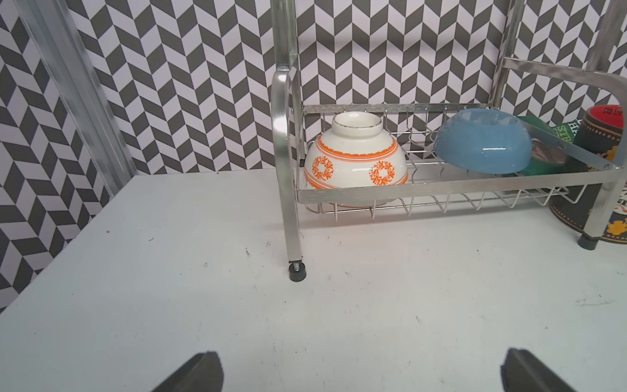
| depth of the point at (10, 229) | 13 in |
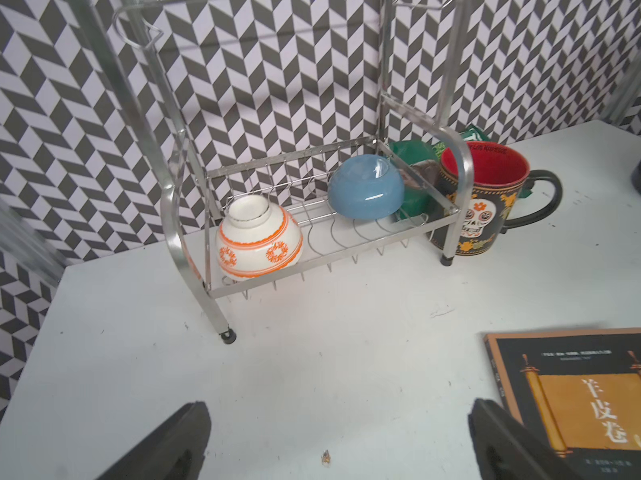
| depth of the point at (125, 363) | 13 in |
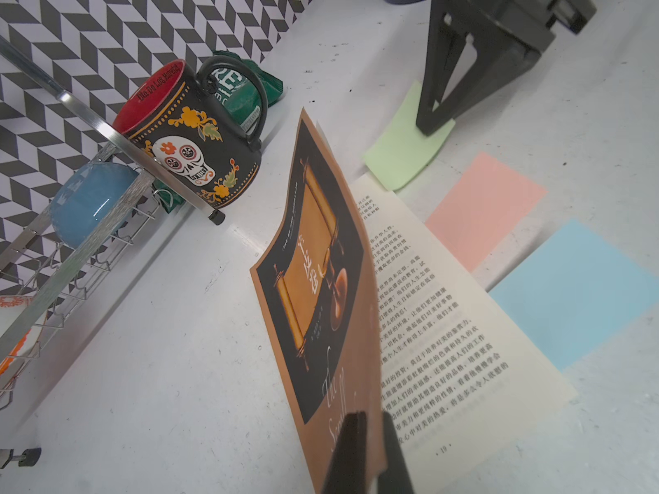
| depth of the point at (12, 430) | 14 in |
